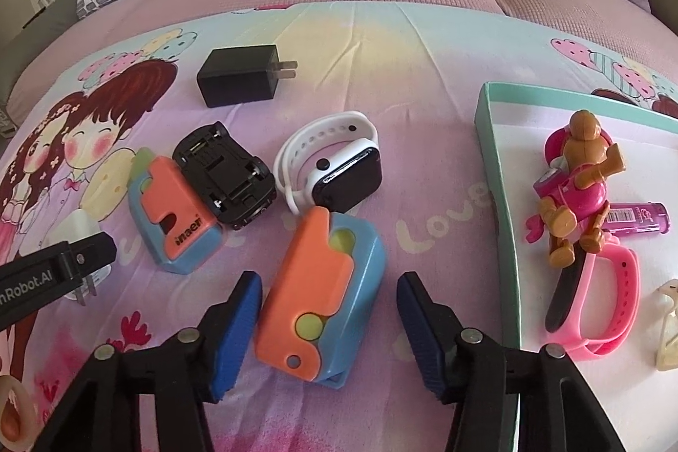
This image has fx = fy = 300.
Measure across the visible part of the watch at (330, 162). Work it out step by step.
Physical size ≈ 5.2 cm
Endpoints: (272, 170), (379, 157)
Size in the image = √((379 − 272)² + (170 − 157)²) = 108 px
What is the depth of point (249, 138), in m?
0.180
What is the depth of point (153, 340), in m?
0.121
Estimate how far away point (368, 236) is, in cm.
12.1
